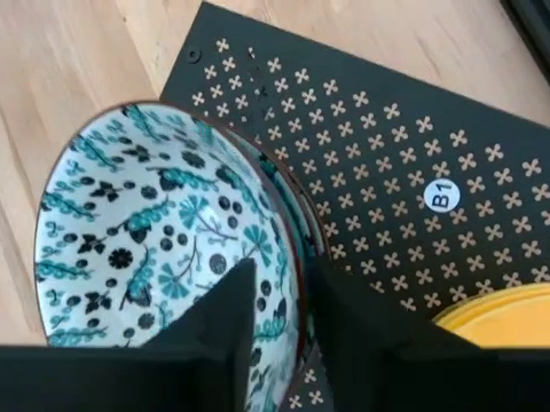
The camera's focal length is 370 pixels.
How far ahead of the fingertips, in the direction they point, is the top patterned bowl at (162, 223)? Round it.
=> 0.06 meters
